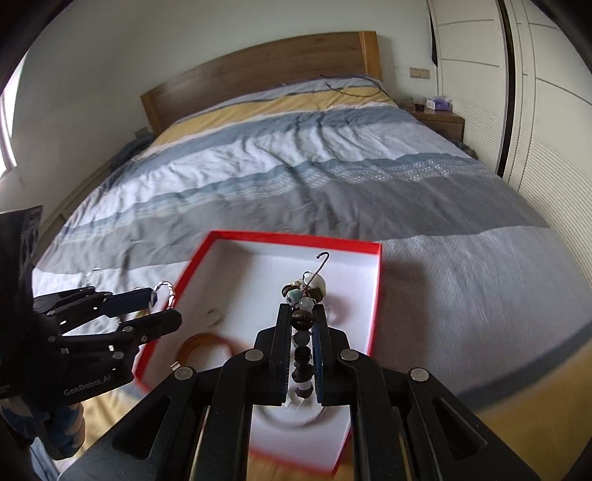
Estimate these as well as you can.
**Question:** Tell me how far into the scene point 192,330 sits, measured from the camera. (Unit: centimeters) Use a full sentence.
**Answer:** The distance from the camera to point 192,330 is 22.1 cm.

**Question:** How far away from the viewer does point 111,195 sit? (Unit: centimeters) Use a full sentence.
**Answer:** Point 111,195 lies at roughly 75.6 cm from the camera.

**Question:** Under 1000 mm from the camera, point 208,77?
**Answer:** No

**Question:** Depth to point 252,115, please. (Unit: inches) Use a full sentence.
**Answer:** The estimated depth of point 252,115 from the camera is 40.5 in.

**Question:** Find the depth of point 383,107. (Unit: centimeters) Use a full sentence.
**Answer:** The camera is separated from point 383,107 by 84.3 cm.

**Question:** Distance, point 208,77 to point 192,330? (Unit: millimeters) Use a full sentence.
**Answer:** The estimated distance from point 192,330 to point 208,77 is 1737 mm.

